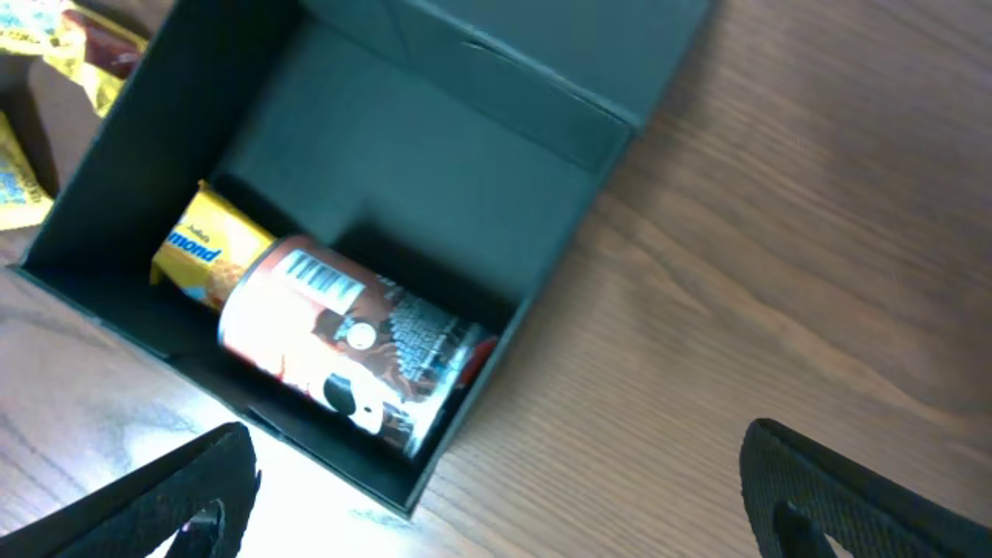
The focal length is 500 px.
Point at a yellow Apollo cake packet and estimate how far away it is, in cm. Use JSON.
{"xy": [214, 245], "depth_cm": 25.4}
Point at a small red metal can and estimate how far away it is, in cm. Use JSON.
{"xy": [326, 324], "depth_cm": 21.2}
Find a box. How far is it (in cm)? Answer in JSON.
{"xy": [411, 129], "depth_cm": 28.3}
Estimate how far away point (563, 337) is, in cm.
27.5
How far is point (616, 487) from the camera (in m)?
0.269
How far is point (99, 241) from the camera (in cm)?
23.9
